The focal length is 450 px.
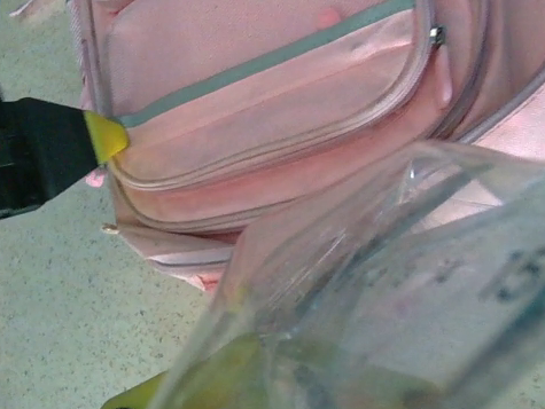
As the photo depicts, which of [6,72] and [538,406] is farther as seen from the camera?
[6,72]

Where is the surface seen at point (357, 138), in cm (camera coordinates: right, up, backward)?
(4.3, 3.4, -22.6)

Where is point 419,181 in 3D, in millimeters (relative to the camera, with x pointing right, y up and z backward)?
(68, 11, -210)

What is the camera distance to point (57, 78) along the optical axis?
0.49 metres

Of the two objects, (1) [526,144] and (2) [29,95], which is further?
(2) [29,95]

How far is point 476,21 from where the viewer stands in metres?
0.22

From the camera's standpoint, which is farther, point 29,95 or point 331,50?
point 29,95

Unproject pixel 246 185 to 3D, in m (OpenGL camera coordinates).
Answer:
(-0.015, 0.011, -0.251)

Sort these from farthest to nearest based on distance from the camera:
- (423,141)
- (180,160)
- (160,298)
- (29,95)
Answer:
(29,95) → (160,298) → (180,160) → (423,141)

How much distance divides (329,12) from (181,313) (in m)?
0.24

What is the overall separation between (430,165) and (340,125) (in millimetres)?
47

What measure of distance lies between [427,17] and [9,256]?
461mm

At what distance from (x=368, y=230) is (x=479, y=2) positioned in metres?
0.13

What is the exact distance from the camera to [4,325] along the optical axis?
452 mm

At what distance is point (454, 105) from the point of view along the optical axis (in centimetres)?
21.2

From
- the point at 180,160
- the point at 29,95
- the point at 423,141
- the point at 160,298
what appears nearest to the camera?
the point at 423,141

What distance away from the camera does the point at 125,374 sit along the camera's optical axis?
1.184ft

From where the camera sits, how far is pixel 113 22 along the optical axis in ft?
1.08

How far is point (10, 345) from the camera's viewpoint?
44.1 cm

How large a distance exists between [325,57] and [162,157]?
0.378 feet

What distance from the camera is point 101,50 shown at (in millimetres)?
332

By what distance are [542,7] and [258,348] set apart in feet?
0.80

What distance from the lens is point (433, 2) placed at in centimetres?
21.3
